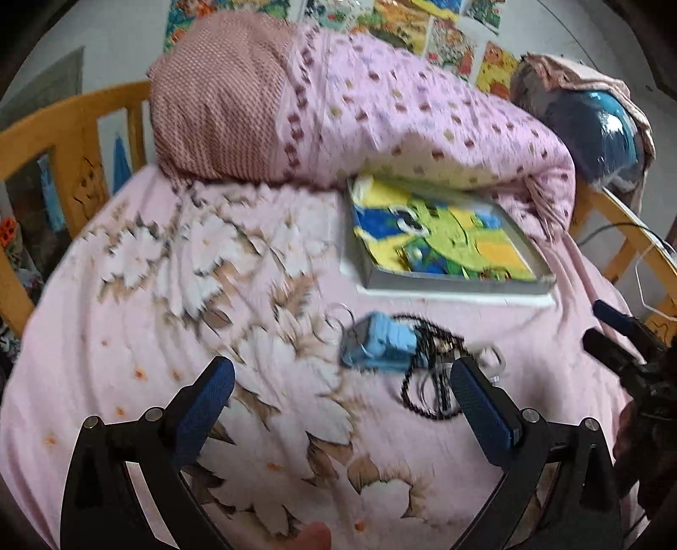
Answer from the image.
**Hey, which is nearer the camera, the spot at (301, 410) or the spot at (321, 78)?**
the spot at (301, 410)

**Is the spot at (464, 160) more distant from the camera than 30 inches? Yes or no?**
no

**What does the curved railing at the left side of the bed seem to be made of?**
It seems to be made of wood with a warm, yellowish-brown finish.

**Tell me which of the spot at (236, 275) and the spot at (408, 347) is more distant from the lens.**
the spot at (236, 275)

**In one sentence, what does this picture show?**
It shows a gripper's view of a pink floral bed with a cartoon-covered box, a small cluster of objects and bundled bedding on it.

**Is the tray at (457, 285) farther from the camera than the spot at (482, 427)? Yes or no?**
yes

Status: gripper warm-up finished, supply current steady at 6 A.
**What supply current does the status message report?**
The reported supply current is 6 A.

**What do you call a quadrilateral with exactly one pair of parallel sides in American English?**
It is called a trapezoid.

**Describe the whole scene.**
A bed covered with a pale pink floral sheet holds a shallow box with a bright cartoon picture, along with a small pile of items including a light blue object and a string of dark beads. Patterned pink bedding is bundled at the back between wooden rails, and colourful pictures hang on the wall behind it. Dark gripper fingers with blue pads reach in from the bottom, and another dark gripper shows at the right.

